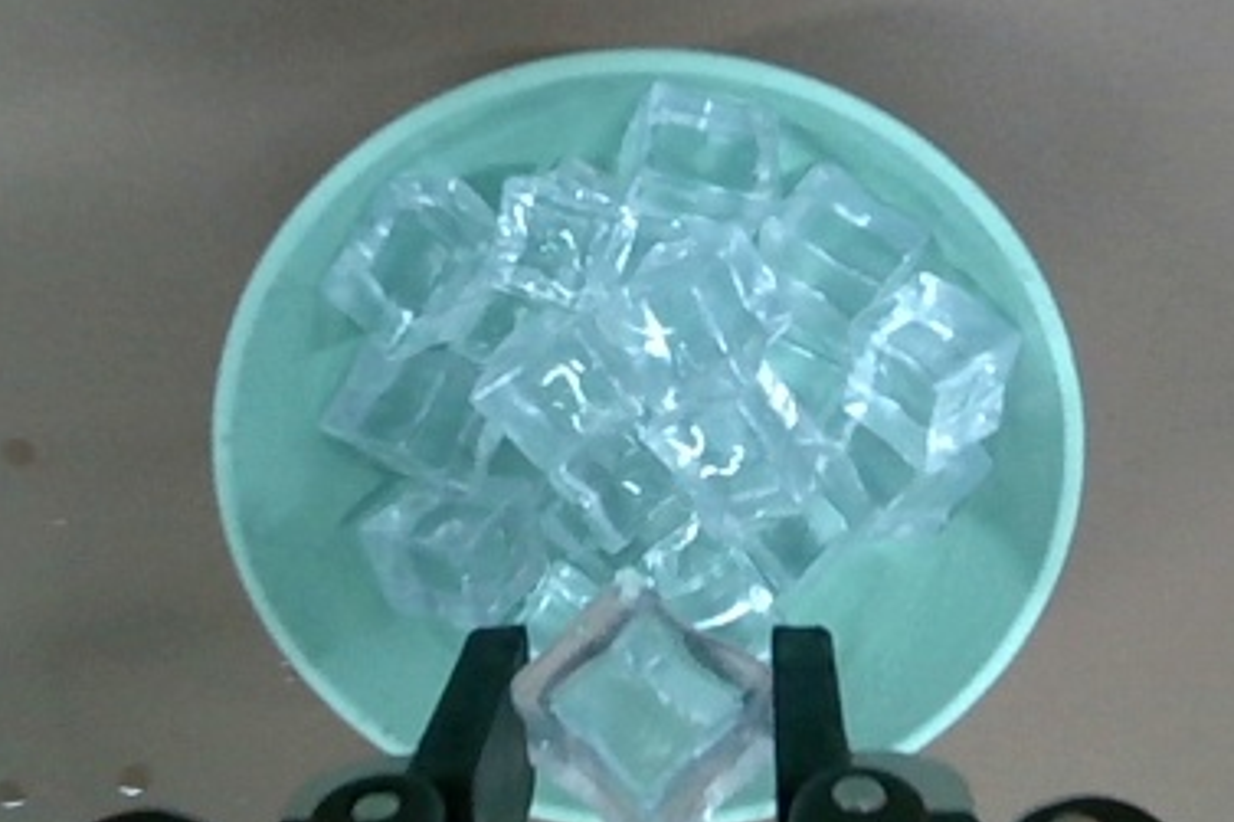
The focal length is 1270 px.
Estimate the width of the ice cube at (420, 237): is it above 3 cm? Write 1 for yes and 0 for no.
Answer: 0
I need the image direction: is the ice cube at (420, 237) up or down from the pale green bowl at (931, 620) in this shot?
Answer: up
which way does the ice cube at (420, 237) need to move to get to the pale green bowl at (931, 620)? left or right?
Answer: right
